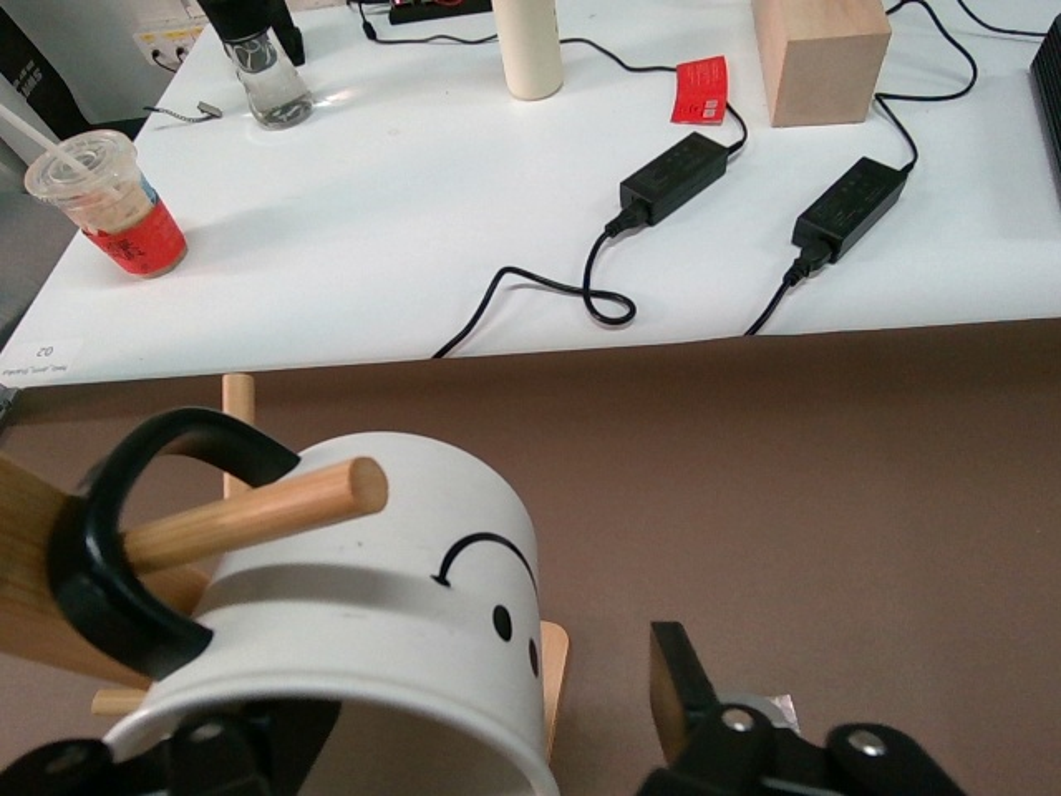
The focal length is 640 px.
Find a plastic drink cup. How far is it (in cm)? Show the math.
Pixel: (115, 203)
Edges: (87, 236), (140, 170)
Size in the image = sqrt((140 - 87)^2 + (236 - 170)^2) = 85 px
Real size: about 8.3 cm
Distance from the camera = focal length * real size / size in the image = 640 * 8.3 / 85 = 62.5 cm
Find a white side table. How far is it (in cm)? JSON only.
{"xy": [416, 218], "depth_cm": 66.1}
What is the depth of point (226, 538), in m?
0.11
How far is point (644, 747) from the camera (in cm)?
36.7
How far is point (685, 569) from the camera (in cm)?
42.1
